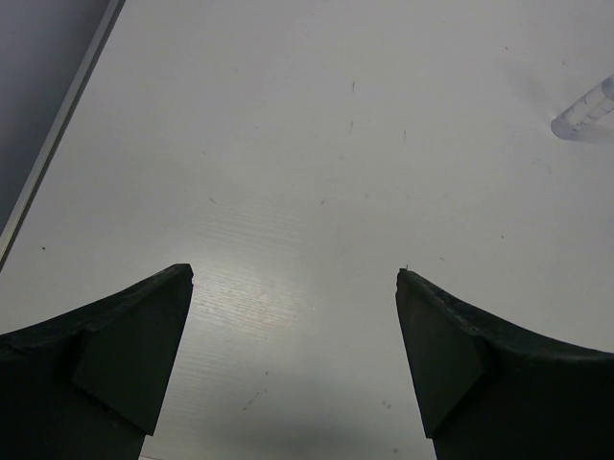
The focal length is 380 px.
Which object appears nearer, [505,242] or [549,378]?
[549,378]

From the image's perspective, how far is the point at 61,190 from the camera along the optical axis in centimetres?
38.4

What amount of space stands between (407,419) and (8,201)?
46.5cm

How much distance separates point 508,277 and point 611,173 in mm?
203

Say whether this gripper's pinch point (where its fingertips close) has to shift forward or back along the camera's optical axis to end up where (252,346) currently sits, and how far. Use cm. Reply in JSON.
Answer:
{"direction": "forward", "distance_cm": 21.2}

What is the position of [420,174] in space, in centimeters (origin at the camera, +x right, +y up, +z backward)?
(13.0, 6.7, -43.1)

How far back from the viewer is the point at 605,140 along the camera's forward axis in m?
0.47

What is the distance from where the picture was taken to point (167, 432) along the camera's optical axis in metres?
0.33

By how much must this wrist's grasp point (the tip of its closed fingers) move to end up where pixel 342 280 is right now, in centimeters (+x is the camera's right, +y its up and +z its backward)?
(4.3, -3.1, -23.8)

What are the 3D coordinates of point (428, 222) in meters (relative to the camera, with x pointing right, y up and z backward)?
(0.134, 0.012, -0.415)

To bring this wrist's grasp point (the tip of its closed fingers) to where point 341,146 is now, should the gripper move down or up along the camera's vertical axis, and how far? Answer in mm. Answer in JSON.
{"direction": "up", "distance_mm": 116}

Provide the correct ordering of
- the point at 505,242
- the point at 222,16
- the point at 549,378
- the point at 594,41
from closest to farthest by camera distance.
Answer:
the point at 549,378 → the point at 505,242 → the point at 222,16 → the point at 594,41

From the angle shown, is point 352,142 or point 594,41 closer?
point 352,142

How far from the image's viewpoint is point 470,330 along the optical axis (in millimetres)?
84

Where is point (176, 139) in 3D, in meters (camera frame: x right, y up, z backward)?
(-0.144, 0.103, -0.413)

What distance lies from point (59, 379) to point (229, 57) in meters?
0.45

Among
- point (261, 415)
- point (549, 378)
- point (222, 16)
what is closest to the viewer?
point (549, 378)

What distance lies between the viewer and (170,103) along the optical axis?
1.391 feet

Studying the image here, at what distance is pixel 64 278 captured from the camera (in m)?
0.36

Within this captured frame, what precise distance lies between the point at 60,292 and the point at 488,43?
23.06 inches

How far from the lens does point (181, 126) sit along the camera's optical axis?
1.370 feet

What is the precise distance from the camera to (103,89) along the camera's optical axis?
42.1cm

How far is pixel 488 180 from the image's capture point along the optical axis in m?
0.44

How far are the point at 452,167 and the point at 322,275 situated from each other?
201mm

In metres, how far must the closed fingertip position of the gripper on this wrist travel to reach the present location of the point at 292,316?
0.23

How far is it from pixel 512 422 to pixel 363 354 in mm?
315

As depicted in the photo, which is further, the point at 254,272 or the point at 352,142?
the point at 352,142
